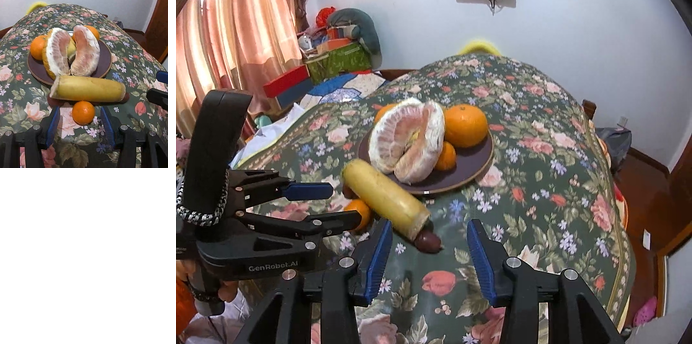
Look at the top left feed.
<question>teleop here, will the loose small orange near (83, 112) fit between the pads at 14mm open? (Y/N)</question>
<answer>N</answer>
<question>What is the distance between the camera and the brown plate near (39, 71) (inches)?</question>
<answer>7.4in</answer>
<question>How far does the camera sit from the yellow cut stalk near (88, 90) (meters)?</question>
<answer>0.133m</answer>
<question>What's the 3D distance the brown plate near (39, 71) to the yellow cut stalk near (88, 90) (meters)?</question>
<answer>0.113m</answer>
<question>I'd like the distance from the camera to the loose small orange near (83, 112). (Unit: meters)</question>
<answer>0.128m</answer>
